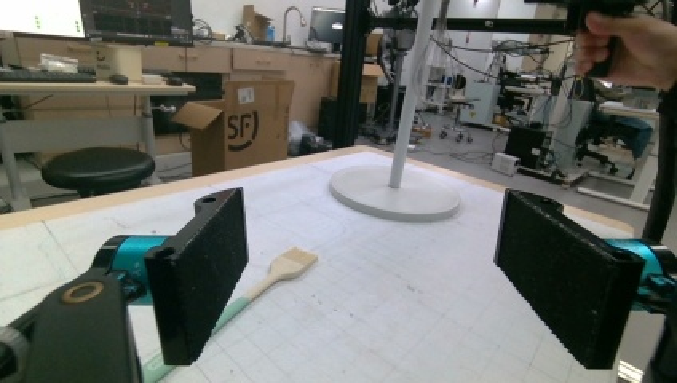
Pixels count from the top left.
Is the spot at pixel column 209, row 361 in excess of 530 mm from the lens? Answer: No.
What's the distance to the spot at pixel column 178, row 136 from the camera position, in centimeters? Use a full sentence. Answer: Seen from the camera, the spot at pixel column 178, row 136 lies at a depth of 264.2 cm.
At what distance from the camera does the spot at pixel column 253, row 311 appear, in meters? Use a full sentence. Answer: Relative to the camera, the spot at pixel column 253, row 311 sits at a depth of 0.284 m.
